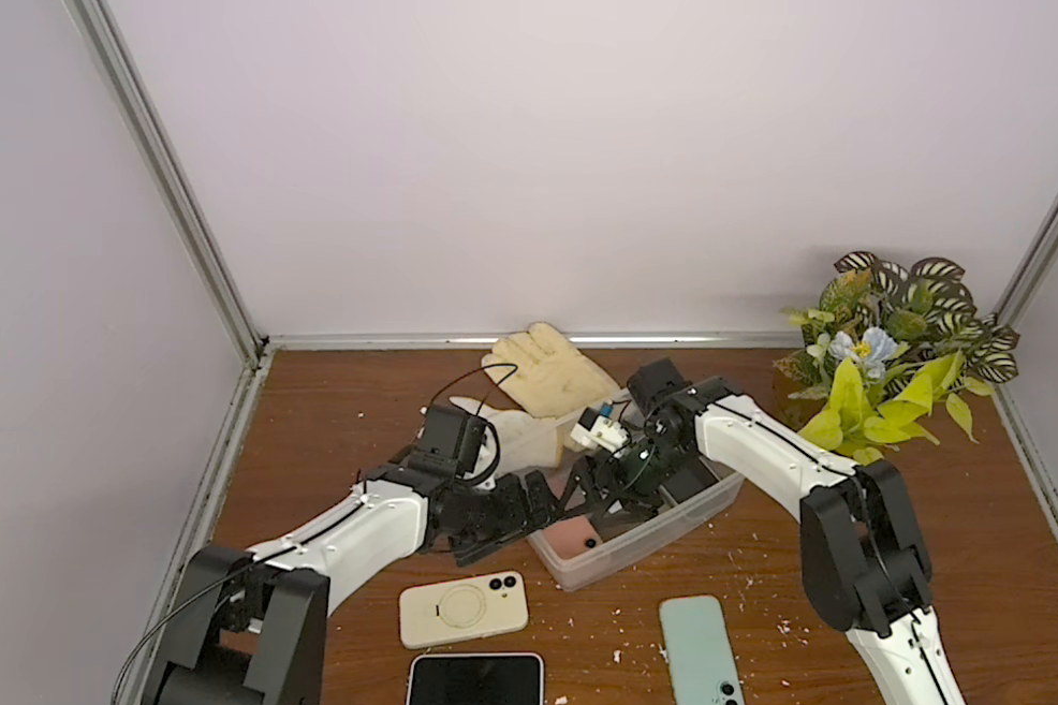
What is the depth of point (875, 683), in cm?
69.6
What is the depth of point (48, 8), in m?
0.84
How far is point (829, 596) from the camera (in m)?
0.66
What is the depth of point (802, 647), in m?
0.92
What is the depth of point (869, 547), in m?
0.68
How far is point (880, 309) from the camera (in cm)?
97.9
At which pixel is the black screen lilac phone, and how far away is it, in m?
(443, 689), 0.891 m
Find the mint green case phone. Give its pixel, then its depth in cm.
(704, 659), 90.4 cm
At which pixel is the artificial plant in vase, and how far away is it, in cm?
(886, 351), 84.3 cm
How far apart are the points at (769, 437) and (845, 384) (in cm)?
14.6
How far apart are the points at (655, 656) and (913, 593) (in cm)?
33.9
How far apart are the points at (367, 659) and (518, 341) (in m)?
0.53
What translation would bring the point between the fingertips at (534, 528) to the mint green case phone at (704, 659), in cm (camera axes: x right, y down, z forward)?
19.9, 14.6, -4.2
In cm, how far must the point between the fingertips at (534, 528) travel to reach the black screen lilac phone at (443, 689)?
21.1
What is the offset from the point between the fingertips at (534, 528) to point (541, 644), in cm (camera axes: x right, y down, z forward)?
0.9, 13.4, -2.3
